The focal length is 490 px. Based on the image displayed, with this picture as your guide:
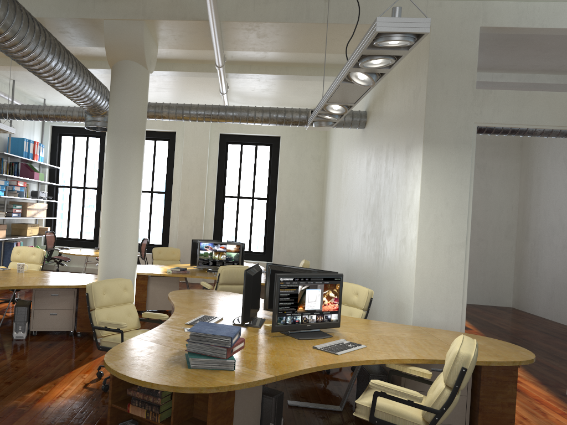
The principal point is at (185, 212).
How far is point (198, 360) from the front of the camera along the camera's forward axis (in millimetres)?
3242

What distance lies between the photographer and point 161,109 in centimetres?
889

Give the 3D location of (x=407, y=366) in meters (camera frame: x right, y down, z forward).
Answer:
(1.73, 1.21, 3.84)

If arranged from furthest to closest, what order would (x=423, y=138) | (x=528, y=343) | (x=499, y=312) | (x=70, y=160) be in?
(x=70, y=160), (x=499, y=312), (x=528, y=343), (x=423, y=138)

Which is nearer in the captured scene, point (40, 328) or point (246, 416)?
point (246, 416)

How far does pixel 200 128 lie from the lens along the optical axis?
41.8 ft

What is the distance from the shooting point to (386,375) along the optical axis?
175 inches

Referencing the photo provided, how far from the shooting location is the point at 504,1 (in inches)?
222

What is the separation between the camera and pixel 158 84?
1034 centimetres

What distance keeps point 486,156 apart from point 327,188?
406cm

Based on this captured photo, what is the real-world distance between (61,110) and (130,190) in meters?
4.17

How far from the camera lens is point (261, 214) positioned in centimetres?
2063

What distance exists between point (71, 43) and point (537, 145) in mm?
10766

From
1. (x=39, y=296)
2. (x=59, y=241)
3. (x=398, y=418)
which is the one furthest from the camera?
(x=59, y=241)

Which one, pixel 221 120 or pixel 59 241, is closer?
pixel 221 120

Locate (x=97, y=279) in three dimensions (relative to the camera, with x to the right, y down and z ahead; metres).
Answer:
(-1.17, 0.89, 6.57)

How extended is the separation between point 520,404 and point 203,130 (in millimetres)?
9148

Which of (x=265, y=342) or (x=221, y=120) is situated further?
(x=221, y=120)

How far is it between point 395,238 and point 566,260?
6287 mm

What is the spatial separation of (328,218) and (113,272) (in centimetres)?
676

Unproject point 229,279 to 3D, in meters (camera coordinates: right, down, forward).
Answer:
(0.67, 1.01, 7.45)

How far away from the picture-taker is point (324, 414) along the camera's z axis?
178 inches

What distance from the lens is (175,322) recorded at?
458 centimetres
